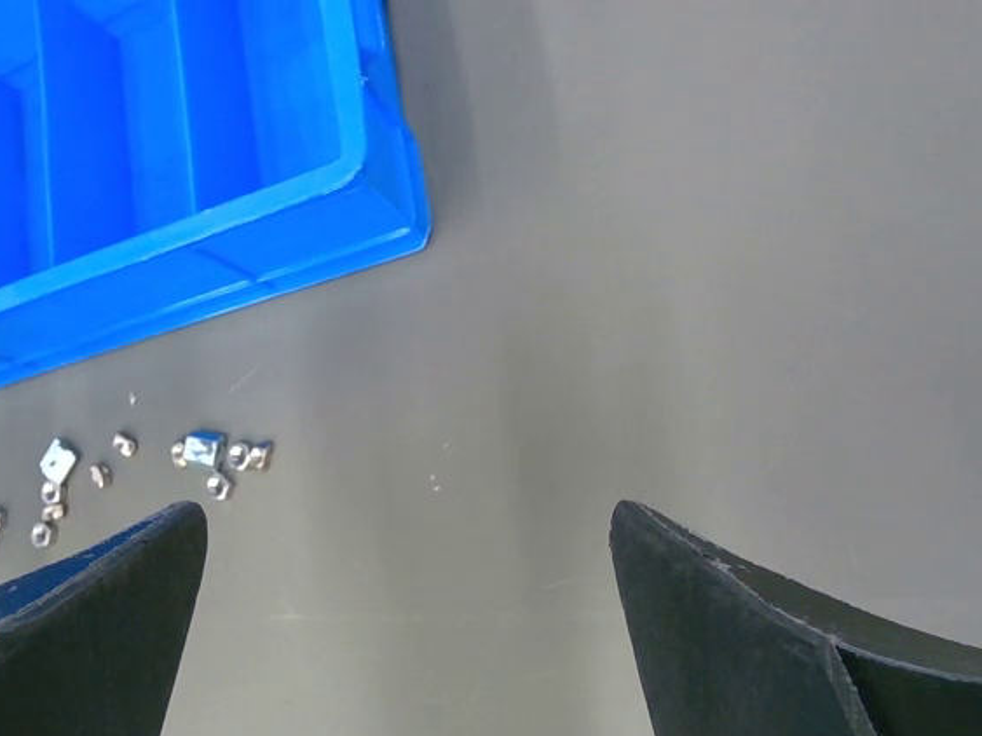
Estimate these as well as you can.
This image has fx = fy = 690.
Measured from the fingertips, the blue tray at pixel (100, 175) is 31 centimetres away.
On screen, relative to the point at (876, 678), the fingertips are higher.
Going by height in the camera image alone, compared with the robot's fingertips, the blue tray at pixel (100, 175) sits higher.
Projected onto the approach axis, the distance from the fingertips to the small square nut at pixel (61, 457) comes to 15 centimetres.
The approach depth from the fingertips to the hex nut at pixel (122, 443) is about 15 centimetres.
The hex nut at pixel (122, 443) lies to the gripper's left.
